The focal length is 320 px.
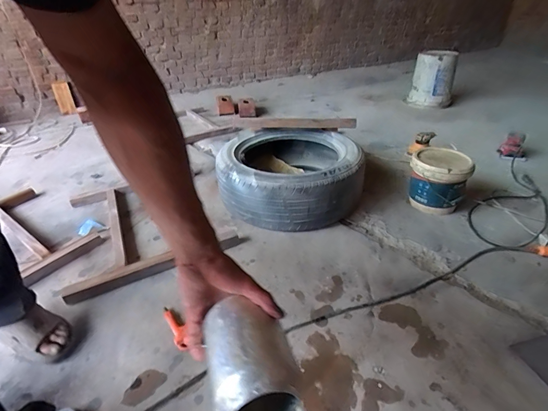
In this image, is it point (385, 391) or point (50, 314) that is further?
point (50, 314)

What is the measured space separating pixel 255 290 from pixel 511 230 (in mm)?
1204

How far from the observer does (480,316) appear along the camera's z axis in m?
0.854

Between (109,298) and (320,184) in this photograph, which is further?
(320,184)

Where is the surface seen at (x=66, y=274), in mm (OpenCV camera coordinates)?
(-688, 228, 1073)

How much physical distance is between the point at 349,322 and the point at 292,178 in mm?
486

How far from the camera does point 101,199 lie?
4.584 ft

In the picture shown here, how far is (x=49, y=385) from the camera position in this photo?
755mm

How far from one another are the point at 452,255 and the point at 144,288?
3.238ft

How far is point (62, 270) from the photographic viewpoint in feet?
3.557

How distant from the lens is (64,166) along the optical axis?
178.6 centimetres

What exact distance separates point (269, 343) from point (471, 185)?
1375 mm

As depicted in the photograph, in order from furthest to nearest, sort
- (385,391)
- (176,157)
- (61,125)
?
(61,125), (385,391), (176,157)

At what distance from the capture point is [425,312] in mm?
875

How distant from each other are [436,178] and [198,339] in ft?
3.502

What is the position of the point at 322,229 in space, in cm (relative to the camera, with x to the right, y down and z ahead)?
(18.2, 8.9, 120.6)

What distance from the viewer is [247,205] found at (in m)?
1.161

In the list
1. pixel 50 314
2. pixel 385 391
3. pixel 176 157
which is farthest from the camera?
pixel 50 314

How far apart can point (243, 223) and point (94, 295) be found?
0.537m

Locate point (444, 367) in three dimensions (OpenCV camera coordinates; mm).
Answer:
(391, 373, 742)

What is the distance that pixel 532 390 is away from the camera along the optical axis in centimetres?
69.3

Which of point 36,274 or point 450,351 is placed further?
point 36,274

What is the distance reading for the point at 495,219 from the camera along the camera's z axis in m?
1.267
